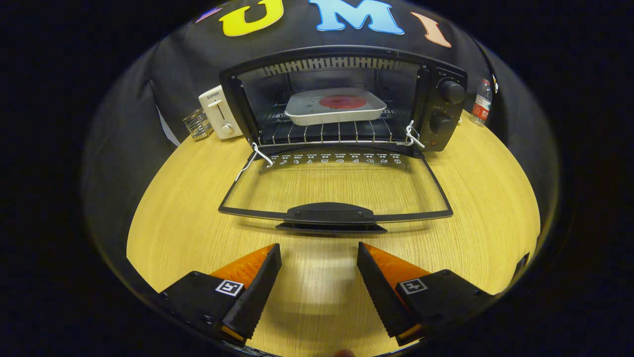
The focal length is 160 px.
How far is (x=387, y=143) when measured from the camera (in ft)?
0.652

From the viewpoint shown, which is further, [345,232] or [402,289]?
[345,232]

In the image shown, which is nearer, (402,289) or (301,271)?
(402,289)

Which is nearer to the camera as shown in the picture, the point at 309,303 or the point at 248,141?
the point at 309,303

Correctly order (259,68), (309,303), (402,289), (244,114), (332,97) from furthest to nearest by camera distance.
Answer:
1. (332,97)
2. (244,114)
3. (259,68)
4. (309,303)
5. (402,289)

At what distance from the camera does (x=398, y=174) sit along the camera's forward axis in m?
0.212

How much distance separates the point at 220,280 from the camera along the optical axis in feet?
0.213

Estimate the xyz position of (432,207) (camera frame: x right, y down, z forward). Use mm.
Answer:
(144, 33, 174)

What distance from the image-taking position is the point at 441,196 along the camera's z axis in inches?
5.26

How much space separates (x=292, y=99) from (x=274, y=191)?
7.16 inches

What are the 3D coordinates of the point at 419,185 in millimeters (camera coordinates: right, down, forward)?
(136, 0, 197)

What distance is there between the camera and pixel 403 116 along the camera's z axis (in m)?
0.209

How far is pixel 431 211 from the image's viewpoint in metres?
0.126

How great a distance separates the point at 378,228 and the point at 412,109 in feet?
0.605

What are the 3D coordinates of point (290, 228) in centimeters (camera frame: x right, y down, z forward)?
(-3.1, 4.9, 15.5)

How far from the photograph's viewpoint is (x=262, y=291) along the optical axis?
0.082m

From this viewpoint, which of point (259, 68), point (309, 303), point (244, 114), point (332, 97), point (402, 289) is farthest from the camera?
point (332, 97)

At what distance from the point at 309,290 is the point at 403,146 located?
233mm

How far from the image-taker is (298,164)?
246mm

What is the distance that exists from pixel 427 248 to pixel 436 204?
0.229 feet

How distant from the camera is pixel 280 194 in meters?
0.218

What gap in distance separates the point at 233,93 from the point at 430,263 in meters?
0.347

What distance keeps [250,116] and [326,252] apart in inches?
9.11
